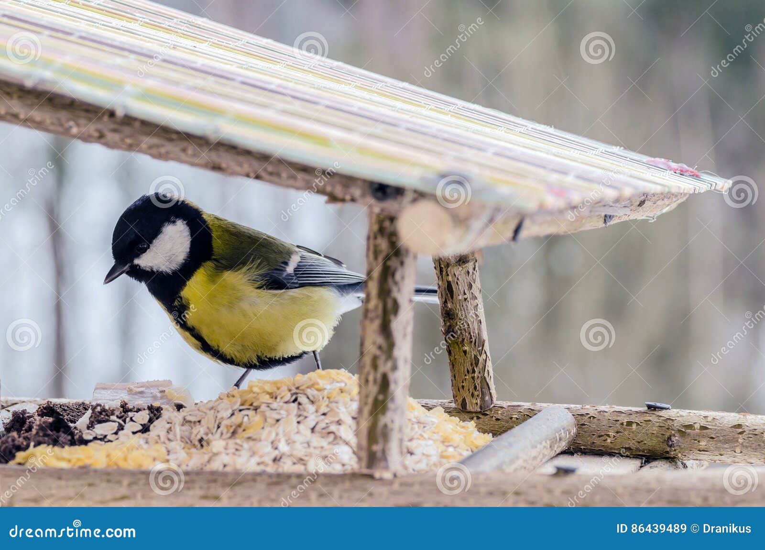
The span of the great tit bird along its longest direction is 13.0 cm.
The great tit bird has a width of 5.3 cm.
Measured from the camera, the great tit bird is 37.8 cm away.
